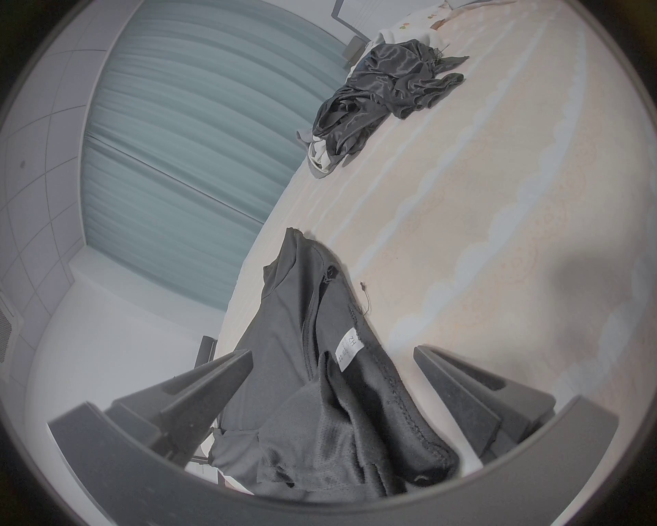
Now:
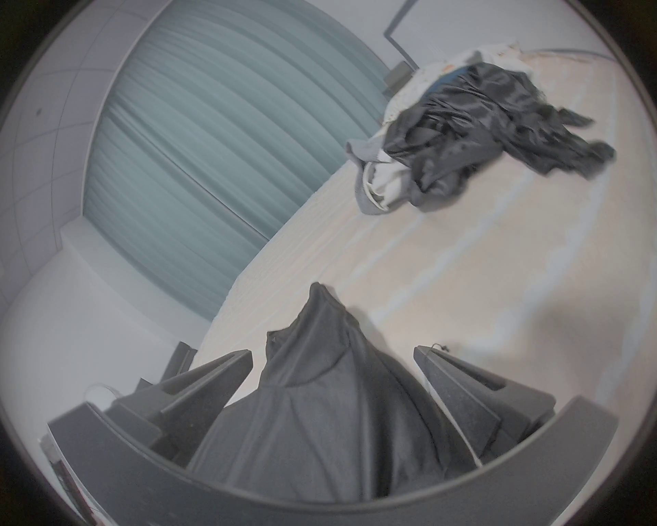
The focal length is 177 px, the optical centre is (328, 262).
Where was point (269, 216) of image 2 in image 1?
[260, 202]
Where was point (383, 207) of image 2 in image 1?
[325, 170]
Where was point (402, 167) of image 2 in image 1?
[325, 142]
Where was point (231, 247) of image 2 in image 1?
[232, 237]
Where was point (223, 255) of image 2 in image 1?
[226, 246]
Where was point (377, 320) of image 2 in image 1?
[314, 231]
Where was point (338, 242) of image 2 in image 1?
[303, 202]
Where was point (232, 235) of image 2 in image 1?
[230, 226]
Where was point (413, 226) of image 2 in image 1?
[337, 177]
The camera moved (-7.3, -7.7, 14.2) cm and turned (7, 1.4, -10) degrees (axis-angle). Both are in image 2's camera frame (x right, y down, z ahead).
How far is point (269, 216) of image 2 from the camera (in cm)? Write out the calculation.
In image 1: (260, 202)
Lens distortion: small
With the camera's turn undone = (260, 202) rotated by (-7, -1.4, 10) degrees = (267, 214)
Parallax in x = 267 - 269 = -2 px, too small to triangulate
Estimated depth ≈ 143.4 cm
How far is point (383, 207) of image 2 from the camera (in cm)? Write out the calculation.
In image 1: (325, 170)
Lens distortion: too large to triangulate
Estimated depth ≈ 26.4 cm
